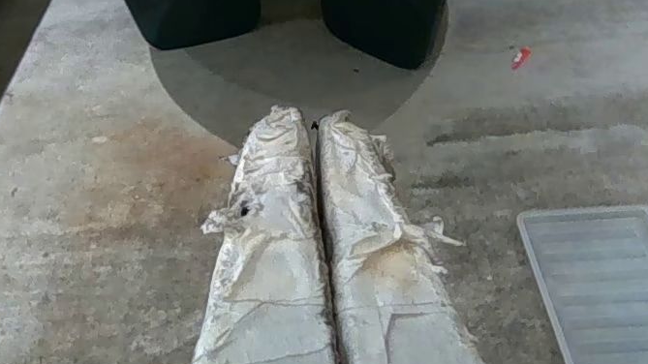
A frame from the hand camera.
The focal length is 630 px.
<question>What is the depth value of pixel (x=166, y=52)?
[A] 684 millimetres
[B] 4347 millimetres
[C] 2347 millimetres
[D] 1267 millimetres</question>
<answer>[D]</answer>
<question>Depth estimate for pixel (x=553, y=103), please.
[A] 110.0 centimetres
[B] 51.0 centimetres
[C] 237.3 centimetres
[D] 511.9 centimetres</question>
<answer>[A]</answer>
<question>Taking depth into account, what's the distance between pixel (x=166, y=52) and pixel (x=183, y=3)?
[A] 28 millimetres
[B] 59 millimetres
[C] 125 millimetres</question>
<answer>[C]</answer>
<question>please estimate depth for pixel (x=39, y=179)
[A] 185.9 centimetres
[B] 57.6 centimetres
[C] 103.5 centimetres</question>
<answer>[C]</answer>
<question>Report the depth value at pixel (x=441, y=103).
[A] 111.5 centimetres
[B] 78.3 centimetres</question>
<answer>[A]</answer>
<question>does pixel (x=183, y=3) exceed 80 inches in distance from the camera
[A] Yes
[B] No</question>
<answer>[B]</answer>
